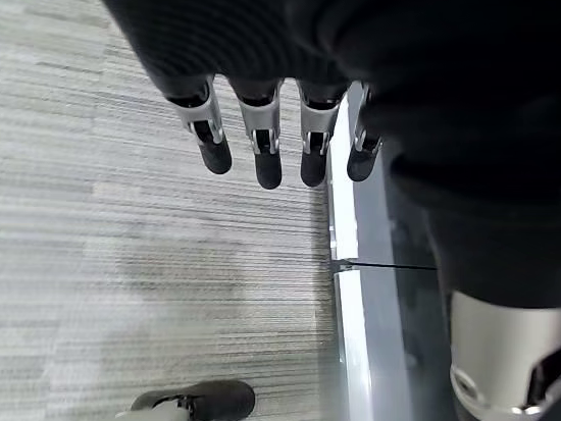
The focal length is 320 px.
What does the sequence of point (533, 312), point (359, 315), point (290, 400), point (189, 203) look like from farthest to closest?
point (189, 203)
point (290, 400)
point (359, 315)
point (533, 312)

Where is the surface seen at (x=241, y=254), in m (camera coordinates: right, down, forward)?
(-0.069, 0.078, 0.560)

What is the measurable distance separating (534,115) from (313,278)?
0.544 metres

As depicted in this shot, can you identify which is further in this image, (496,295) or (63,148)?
(63,148)

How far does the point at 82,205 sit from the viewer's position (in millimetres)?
532

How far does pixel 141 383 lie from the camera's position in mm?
463

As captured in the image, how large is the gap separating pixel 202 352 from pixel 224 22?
0.512 m

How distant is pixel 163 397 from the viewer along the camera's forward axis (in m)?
0.462

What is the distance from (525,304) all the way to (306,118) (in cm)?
12.7

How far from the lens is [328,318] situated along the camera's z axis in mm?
554

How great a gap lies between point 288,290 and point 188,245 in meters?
0.187

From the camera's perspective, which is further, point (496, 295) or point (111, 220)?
point (111, 220)

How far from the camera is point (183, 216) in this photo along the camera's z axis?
56.0 cm

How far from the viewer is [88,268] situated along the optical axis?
1.649 ft

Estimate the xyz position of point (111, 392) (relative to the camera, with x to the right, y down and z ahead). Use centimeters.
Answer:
(-24.1, 26.2, 45.2)

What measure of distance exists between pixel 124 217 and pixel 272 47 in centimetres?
53.3

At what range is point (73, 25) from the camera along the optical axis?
2.085 feet

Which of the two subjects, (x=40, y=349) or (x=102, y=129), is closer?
(x=40, y=349)

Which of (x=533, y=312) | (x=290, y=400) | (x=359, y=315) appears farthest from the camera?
(x=290, y=400)

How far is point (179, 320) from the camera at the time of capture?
0.502 metres

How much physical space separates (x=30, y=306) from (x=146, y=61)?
0.533m

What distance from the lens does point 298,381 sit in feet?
1.665

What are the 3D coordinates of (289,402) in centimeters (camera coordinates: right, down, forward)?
(1.4, 31.2, 49.4)
